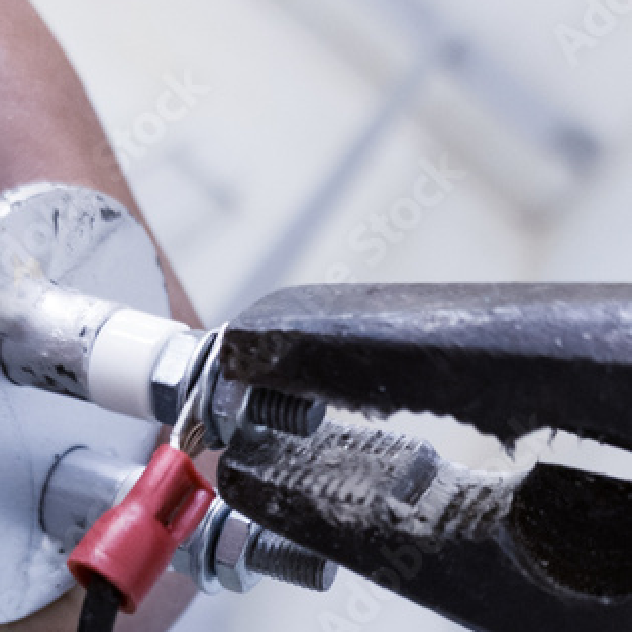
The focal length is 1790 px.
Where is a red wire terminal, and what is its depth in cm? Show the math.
Pixel: (144, 528)
Edge pixels: (85, 586), (194, 467)
Apparent span = sqrt((194 - 85)^2 + (586 - 467)^2) = 161 px
Physical span ≈ 1.2 cm
Distance from the camera = focal length * physical span / apparent span = 1790 * 1.2 / 161 = 13.3 cm
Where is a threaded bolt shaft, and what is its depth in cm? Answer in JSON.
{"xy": [289, 562], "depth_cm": 14.4}
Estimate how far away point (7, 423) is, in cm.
15.2
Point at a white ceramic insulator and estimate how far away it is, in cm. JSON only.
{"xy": [128, 360], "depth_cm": 14.0}
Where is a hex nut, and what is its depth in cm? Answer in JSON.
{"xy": [235, 554], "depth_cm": 14.8}
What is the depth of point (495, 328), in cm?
11.9
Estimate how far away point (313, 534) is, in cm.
12.9
